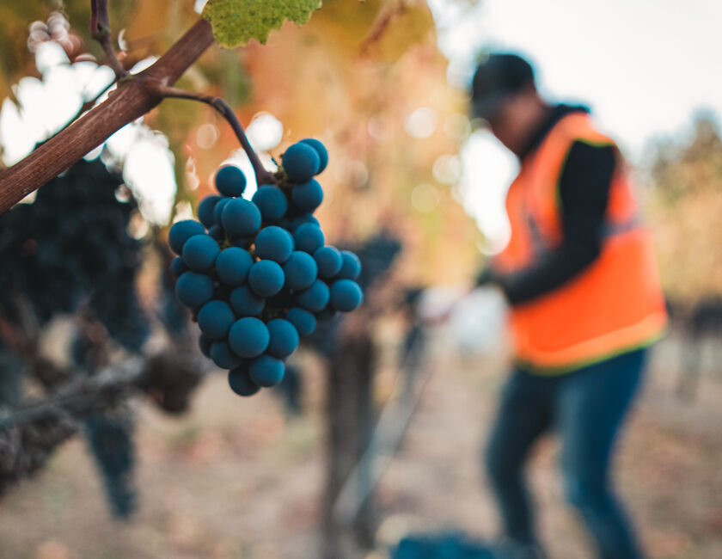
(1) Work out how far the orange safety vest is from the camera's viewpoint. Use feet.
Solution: 5.7 feet
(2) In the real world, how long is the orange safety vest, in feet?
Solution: 2.2 feet
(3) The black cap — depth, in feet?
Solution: 6.0 feet
